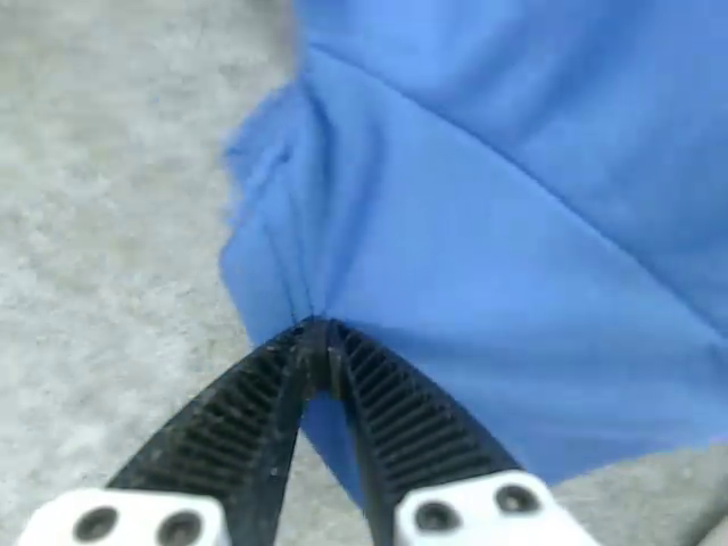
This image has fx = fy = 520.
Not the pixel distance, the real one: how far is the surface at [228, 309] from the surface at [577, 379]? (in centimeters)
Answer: 8.7 cm
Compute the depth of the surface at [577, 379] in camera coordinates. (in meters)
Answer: 0.130 m
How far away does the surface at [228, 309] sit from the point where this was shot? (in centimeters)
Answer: 11.9 cm
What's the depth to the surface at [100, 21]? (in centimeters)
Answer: 9.5 cm
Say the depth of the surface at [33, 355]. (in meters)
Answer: 0.120 m
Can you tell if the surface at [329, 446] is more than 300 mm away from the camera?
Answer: No
